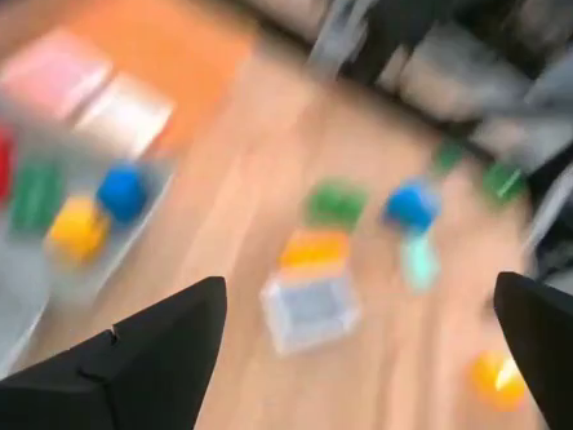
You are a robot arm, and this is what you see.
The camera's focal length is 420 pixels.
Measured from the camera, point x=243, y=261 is 44 centimetres away.
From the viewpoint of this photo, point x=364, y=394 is 42 centimetres away.
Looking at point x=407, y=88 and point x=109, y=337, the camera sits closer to point x=109, y=337.
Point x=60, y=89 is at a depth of 43 centimetres.
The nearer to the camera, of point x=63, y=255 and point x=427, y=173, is point x=63, y=255.
